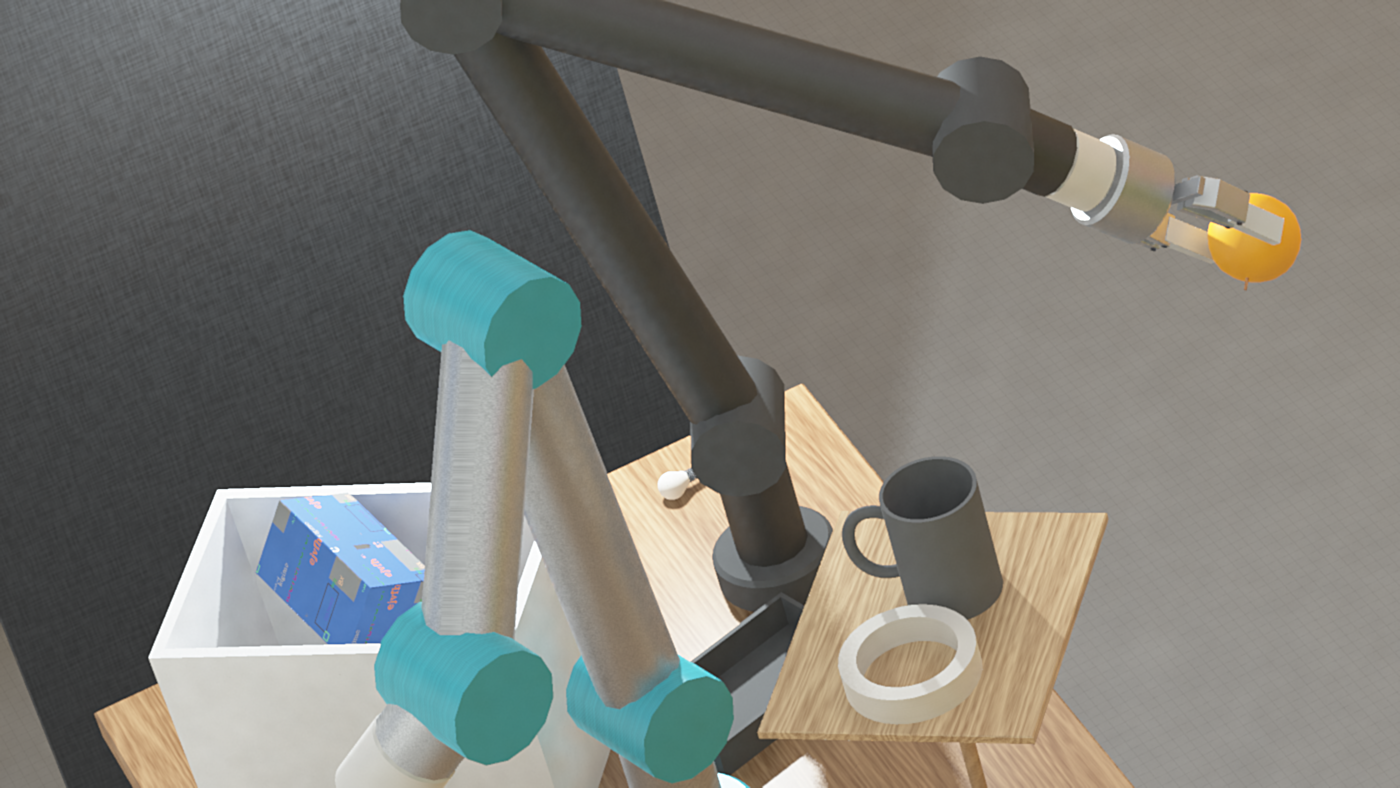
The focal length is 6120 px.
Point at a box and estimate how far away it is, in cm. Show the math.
Pixel: (339, 568)
Endpoints: (293, 609), (378, 522)
Size in the image = sqrt((378 - 293)^2 + (609 - 522)^2) = 122 px
Real size: about 9.7 cm
Distance from the camera = focal length * real size / size in the image = 6120 * 9.7 / 122 = 486.6 cm
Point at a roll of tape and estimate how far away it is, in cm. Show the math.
Pixel: (916, 696)
Endpoints: (843, 683), (977, 645)
Size in the image = sqrt((977 - 843)^2 + (683 - 645)^2) = 139 px
Real size: about 10.1 cm
Distance from the camera = focal length * real size / size in the image = 6120 * 10.1 / 139 = 444.7 cm
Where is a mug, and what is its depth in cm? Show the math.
Pixel: (933, 536)
Endpoints: (898, 468), (934, 604)
Size in the image = sqrt((934 - 898)^2 + (604 - 468)^2) = 141 px
Real size: about 10.3 cm
Distance from the camera = focal length * real size / size in the image = 6120 * 10.3 / 141 = 447.1 cm
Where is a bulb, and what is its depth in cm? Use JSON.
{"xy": [675, 483], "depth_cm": 514.6}
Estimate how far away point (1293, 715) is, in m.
5.966
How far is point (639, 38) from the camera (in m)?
4.665
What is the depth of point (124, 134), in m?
5.273
